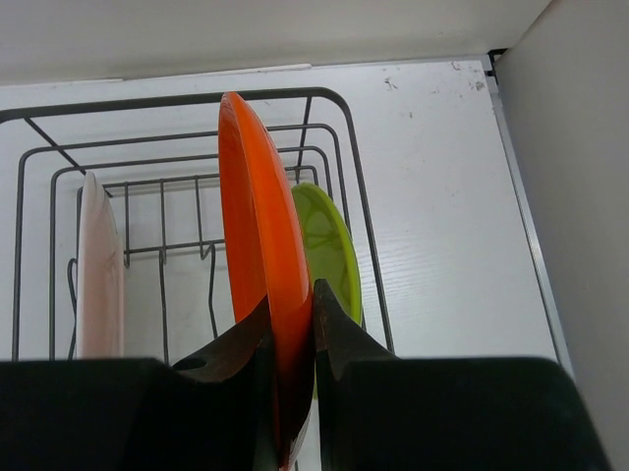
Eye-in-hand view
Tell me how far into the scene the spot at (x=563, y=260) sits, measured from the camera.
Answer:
about 39.5cm
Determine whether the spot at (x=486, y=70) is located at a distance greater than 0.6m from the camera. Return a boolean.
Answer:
false
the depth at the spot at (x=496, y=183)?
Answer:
about 39.6cm
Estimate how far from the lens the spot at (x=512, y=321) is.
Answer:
about 36.7cm
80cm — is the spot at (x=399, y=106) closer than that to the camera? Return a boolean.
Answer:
true
